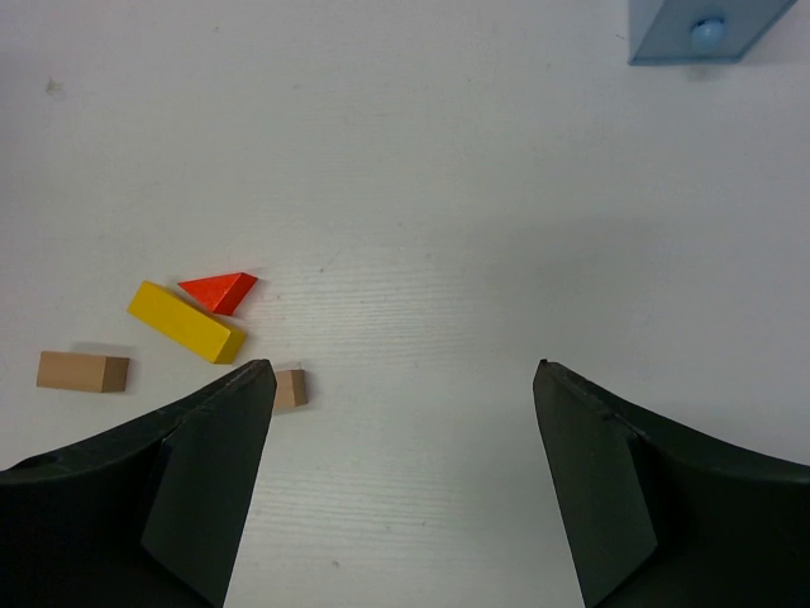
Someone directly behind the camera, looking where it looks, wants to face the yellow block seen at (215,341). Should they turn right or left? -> left
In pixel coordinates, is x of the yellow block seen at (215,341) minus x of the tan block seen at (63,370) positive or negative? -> positive
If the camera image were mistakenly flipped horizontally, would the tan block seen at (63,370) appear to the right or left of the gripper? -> right
